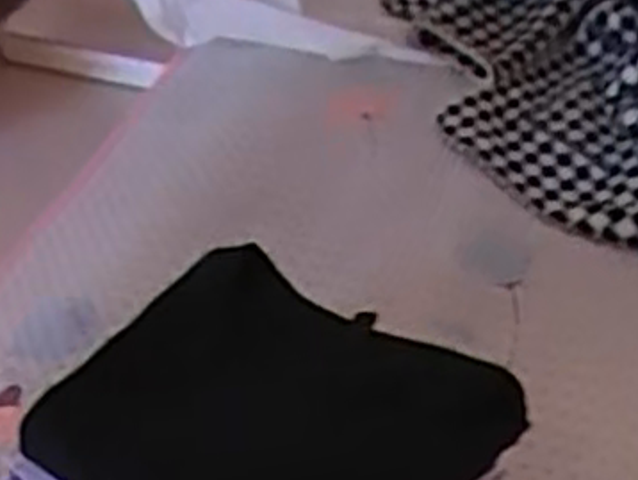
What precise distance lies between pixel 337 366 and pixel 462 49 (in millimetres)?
671

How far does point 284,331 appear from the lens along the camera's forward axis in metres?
0.638

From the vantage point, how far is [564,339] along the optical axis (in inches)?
32.90

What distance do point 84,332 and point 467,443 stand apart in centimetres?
37.2

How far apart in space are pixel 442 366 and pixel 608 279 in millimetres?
339

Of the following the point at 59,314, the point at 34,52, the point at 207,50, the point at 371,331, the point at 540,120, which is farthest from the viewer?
the point at 34,52

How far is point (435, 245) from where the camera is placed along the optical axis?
0.934 metres

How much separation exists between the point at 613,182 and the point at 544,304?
190 mm

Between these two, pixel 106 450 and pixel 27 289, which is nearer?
pixel 106 450

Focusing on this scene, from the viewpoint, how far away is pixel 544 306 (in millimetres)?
879

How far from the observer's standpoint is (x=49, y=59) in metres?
2.685

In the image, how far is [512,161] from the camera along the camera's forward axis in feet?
3.388

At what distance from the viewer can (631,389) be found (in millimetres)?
797

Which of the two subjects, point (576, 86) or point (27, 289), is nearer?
point (27, 289)

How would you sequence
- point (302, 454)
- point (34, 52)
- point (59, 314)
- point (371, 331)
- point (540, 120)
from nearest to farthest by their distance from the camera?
1. point (302, 454)
2. point (371, 331)
3. point (59, 314)
4. point (540, 120)
5. point (34, 52)

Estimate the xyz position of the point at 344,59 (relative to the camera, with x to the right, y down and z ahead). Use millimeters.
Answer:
(28, -191, 1204)

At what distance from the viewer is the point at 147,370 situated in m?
0.635

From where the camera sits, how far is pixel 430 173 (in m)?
1.056

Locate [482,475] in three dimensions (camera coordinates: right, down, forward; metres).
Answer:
(0.092, 0.133, 0.629)

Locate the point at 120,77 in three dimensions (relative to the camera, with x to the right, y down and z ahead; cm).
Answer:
(-40.3, -33.0, 236.0)

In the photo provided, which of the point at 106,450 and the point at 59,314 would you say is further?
the point at 59,314

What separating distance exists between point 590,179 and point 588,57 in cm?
23.5

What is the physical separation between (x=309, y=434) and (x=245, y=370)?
57 mm
